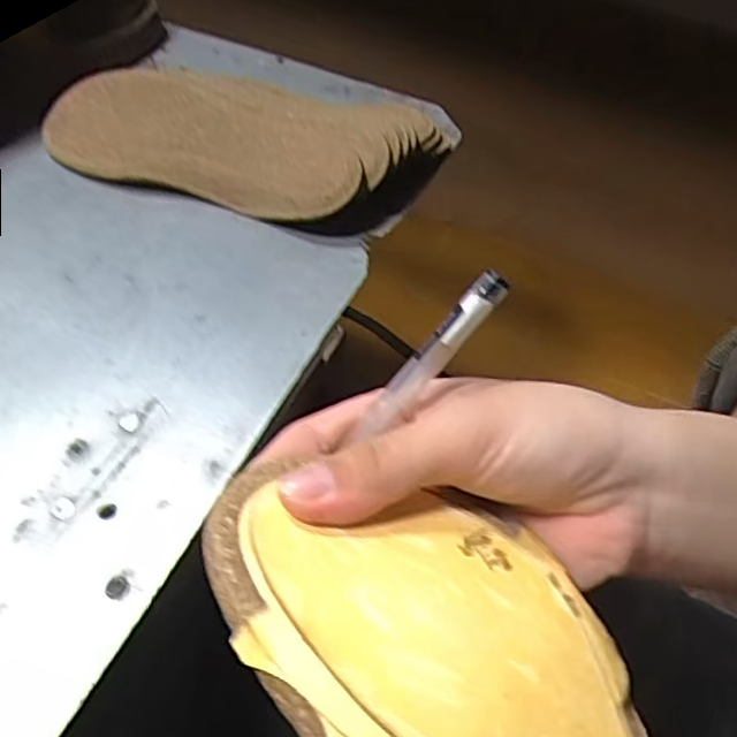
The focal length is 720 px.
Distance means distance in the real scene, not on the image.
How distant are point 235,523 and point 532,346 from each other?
922mm

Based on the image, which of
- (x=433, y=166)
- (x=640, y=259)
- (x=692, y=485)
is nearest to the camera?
(x=692, y=485)

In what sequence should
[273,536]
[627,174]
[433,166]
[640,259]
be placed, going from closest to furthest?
1. [273,536]
2. [433,166]
3. [627,174]
4. [640,259]

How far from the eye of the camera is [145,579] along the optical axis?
33.6cm

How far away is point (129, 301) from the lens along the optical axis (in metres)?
0.448

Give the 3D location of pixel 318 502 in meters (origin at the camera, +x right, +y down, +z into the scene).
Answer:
(-0.014, 0.037, 0.198)

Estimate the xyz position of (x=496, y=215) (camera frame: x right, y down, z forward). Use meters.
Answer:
(0.219, -0.260, 1.221)

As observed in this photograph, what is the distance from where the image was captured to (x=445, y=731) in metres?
0.172

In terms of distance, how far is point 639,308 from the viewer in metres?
1.070

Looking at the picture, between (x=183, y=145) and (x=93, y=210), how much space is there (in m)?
0.077

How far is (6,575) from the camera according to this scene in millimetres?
335

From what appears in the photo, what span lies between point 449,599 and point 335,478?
0.045 meters

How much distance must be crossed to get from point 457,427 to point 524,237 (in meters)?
1.123

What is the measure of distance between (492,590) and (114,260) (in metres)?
0.358

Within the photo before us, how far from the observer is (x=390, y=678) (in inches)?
6.88

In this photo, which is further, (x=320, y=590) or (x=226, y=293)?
(x=226, y=293)

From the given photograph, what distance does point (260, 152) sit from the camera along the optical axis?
494 millimetres

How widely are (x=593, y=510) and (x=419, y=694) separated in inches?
3.06

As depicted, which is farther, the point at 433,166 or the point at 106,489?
the point at 433,166

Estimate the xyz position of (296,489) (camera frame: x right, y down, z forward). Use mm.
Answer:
(-20, 34, 199)

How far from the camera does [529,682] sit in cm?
18.8

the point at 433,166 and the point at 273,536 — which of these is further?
the point at 433,166

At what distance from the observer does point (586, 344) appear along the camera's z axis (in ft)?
3.529
